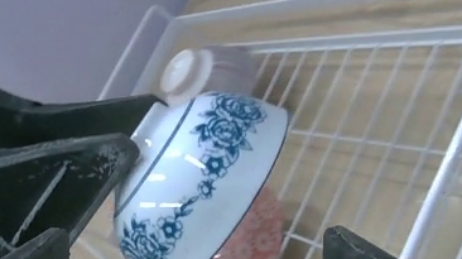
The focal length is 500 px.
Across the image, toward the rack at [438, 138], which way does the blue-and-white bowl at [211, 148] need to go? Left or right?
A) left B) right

B

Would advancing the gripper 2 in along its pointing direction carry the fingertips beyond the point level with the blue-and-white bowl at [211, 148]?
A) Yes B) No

B

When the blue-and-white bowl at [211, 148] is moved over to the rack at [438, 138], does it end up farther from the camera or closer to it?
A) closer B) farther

B

